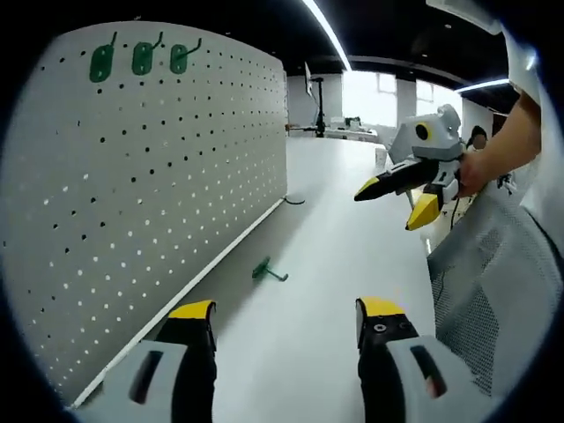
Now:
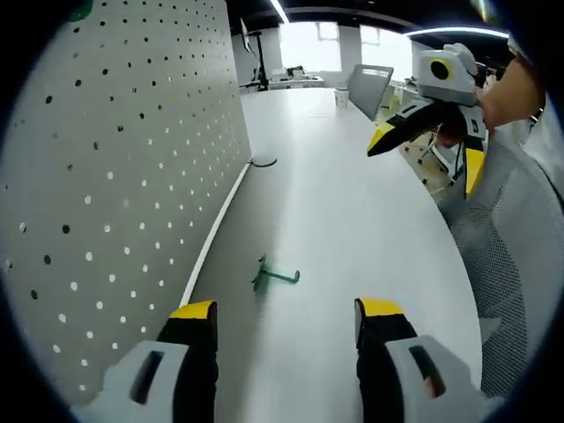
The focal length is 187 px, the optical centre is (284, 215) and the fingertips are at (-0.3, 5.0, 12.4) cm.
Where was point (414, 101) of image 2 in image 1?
[406, 161]
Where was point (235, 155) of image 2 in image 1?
[272, 190]
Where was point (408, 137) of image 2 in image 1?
[393, 190]
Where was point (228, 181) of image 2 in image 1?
[257, 211]
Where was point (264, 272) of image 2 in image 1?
[265, 268]
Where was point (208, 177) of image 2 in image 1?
[240, 204]
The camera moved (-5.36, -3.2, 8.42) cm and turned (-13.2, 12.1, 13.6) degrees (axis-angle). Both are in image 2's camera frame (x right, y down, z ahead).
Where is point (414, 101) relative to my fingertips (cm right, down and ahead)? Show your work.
Same point in image 1: (406, 161)
Lens distortion: too large to triangulate
Depth ≈ 16.2 cm
Right of the camera ≈ 16.8 cm
Down from the camera ≈ -14.6 cm
Offset = (right, down, depth) - fingertips = (16.8, -14.6, 16.2) - (-0.3, 5.0, 12.4) = (17.1, -19.6, 3.8) cm
Between the fingers? no
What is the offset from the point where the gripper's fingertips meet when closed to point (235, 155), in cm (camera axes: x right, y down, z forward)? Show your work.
Same point in image 1: (272, 190)
Lens distortion: too large to triangulate
Depth ≈ 31.2 cm
Right of the camera ≈ -8.6 cm
Down from the camera ≈ -10.6 cm
Offset = (right, down, depth) - fingertips = (-8.6, -10.6, 31.2) - (-0.3, 5.0, 12.4) = (-8.3, -15.6, 18.8) cm
Between the fingers? no
